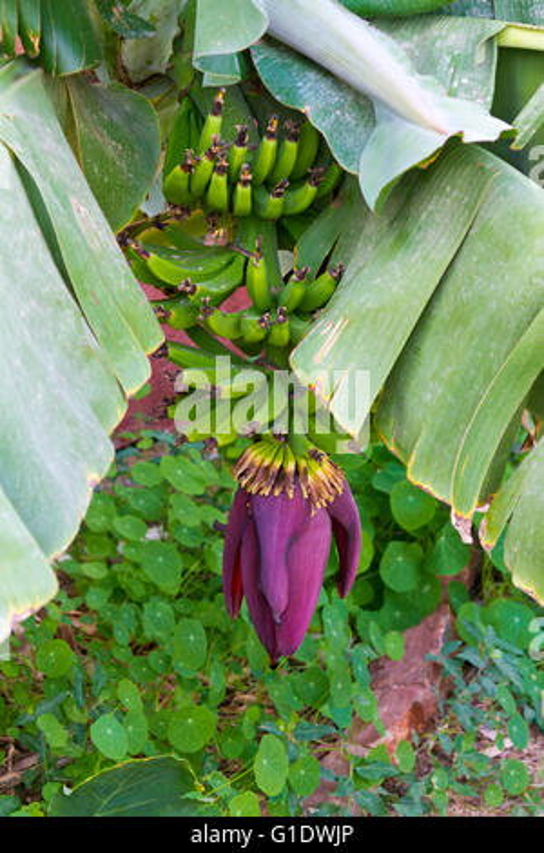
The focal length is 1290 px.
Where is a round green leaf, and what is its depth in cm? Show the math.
Location: (271, 764)
Opposite edges: (271, 735), (271, 795)
Span in pixels = 795 - 735 = 60 px
Real span ≈ 9.6 cm
Depth = focal length · real span / span in pixels = 1290 · 9.6 / 60 = 206.4 cm
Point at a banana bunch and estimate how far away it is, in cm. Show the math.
Location: (252, 169)
Opposite edges: (165, 176), (340, 169)
Span in pixels = √((340 - 165)² + (176 - 169)²) = 175 px
Real span ≈ 21.2 cm
Depth = focal length · real span / span in pixels = 1290 · 21.2 / 175 = 156.3 cm
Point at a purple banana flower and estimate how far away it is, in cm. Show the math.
Location: (287, 561)
Opposite edges: (258, 634), (345, 481)
Span in pixels = √((345 - 258)² + (634 - 481)²) = 176 px
Real span ≈ 21.9 cm
Depth = focal length · real span / span in pixels = 1290 · 21.9 / 176 = 160.5 cm
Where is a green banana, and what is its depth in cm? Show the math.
Location: (258, 280)
Opposite edges: (258, 240), (262, 311)
Span in pixels = √((262 - 258)² + (311 - 240)²) = 71 px
Real span ≈ 8.6 cm
Depth = focal length · real span / span in pixels = 1290 · 8.6 / 71 = 156.3 cm
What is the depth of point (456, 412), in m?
1.457
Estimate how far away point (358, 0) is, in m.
1.501
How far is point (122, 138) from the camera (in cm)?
166.8
